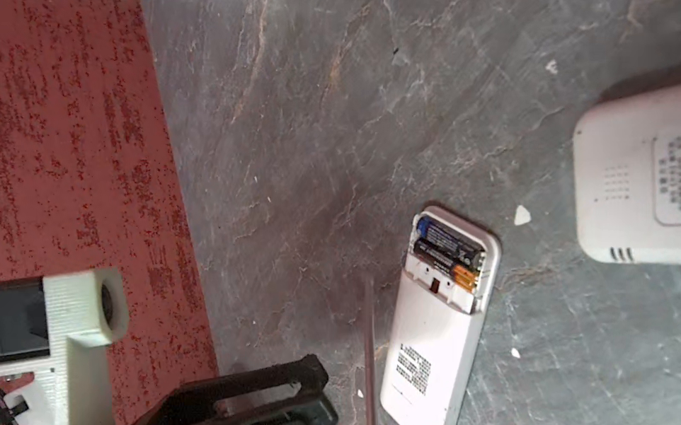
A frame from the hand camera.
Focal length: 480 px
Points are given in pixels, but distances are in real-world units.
Between the spot at pixel (169, 269) and the spot at pixel (462, 213), what's the distance? A rough figure will do.
Straight line: 54 centimeters.
Report the depth value at the spot at pixel (447, 94). A rough figure will do.
I'd say 25 centimeters.
Which of these two is further from the camera: the spot at pixel (415, 246), the spot at pixel (169, 269)?
The spot at pixel (169, 269), I'd say.
Does the camera see the spot at pixel (614, 191) at a greater distance than the spot at pixel (386, 12)?
no
Does the camera see the spot at pixel (462, 213) at a greater distance than the spot at pixel (617, 340)?
yes
Report the point-to-point distance between the spot at pixel (614, 191) and the spot at pixel (386, 12). A rough figure will do.
It's about 17 centimeters.
How much is the distance from the spot at pixel (415, 246) to the spot at pixel (447, 94)? A rough figure will do.
Roughly 8 centimeters.
